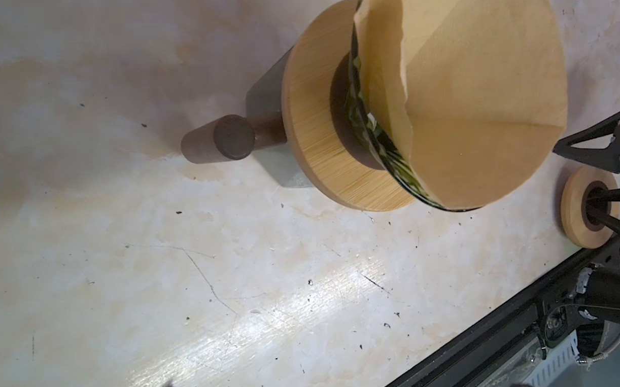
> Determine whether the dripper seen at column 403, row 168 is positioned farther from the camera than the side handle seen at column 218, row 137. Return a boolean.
false
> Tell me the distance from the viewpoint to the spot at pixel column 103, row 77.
approximately 22.3cm
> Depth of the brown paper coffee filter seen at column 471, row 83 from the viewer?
approximately 15.6cm
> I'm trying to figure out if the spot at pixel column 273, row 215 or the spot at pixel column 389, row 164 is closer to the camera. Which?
the spot at pixel column 389, row 164
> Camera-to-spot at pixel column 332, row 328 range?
approximately 28.2cm
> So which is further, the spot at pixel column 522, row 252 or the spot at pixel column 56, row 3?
the spot at pixel column 522, row 252
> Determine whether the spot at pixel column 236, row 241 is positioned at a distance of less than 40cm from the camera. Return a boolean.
true
